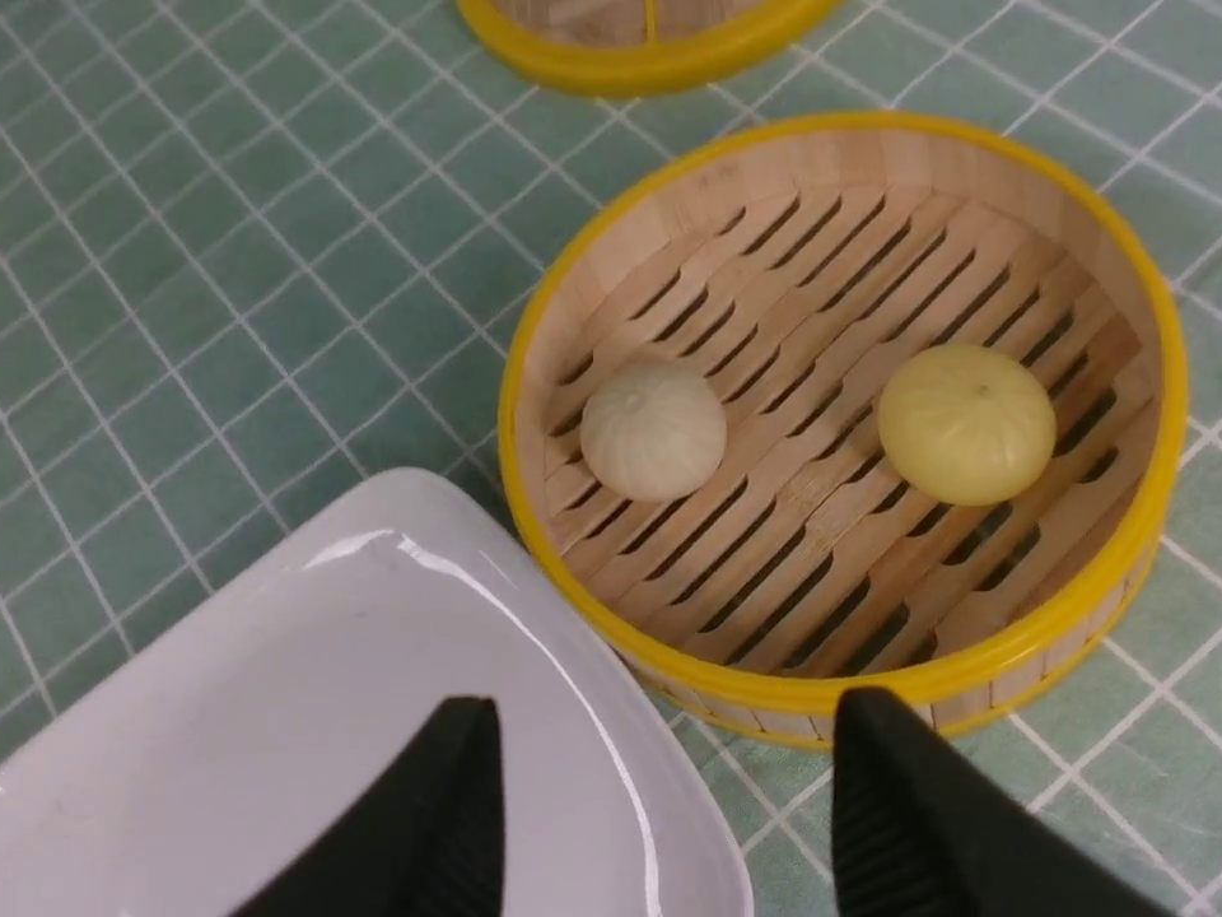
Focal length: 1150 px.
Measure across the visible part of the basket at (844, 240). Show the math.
Real size ≈ 21.8 cm
Edges: (501, 465), (1186, 391)
Size in the image = √((1186 − 501)² + (465 − 391)²) = 689 px
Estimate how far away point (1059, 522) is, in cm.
37.4
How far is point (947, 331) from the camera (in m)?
0.424
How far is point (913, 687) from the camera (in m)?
0.328
